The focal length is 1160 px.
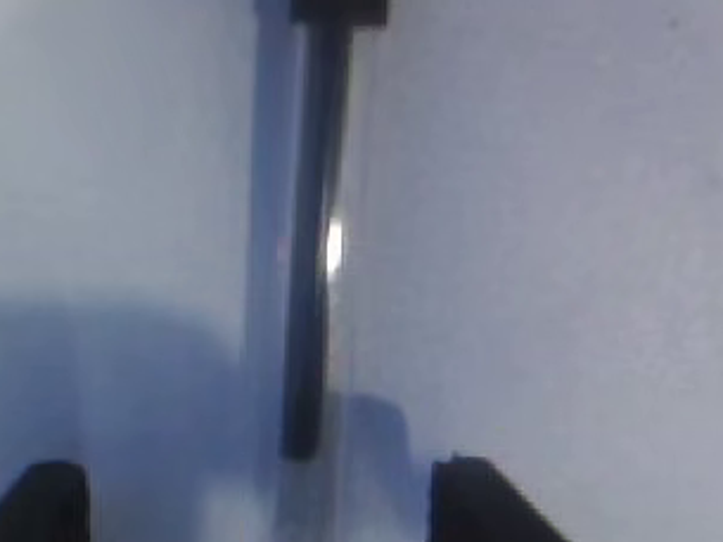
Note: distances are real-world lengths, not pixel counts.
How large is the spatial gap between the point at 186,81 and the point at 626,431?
6.3 cm

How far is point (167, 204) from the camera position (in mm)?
124

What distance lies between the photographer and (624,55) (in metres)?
0.131

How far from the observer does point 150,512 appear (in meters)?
0.128

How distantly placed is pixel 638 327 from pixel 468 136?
0.096 ft

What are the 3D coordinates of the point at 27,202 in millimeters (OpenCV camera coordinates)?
(-36, -7, 121)

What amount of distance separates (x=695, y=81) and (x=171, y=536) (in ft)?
0.251

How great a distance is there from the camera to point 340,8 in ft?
0.394

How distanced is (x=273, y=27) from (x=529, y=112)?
30 mm

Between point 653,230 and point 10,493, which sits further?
point 653,230

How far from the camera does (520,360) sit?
0.438 ft

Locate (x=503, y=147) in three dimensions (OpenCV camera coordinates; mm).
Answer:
(15, -14, 130)

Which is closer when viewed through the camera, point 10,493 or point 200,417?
point 10,493

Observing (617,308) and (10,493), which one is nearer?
(10,493)

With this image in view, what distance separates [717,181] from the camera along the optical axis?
13.5 cm

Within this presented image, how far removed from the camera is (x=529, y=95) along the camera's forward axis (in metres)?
0.130

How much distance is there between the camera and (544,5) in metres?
0.128

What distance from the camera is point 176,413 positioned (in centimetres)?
12.7

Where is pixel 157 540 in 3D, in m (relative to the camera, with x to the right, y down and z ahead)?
(-0.023, 0.030, 0.129)

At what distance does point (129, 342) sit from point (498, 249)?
0.042 metres
